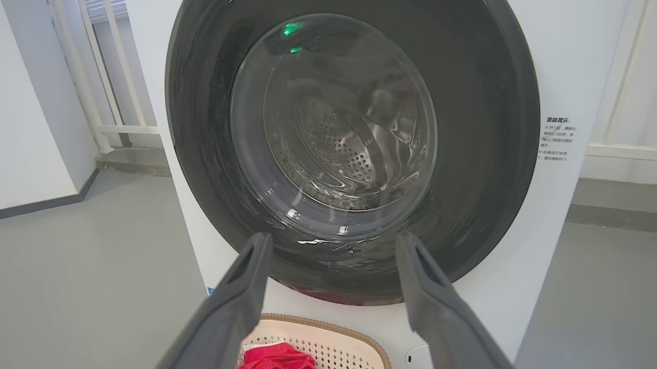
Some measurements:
Between point (x=649, y=133) and point (x=485, y=314), the one that comes first in depth is point (x=485, y=314).
The estimated depth of point (x=246, y=9) from the camera is 0.360 meters.
From the viewpoint of this photo, point (x=374, y=133) is 0.427 meters away.
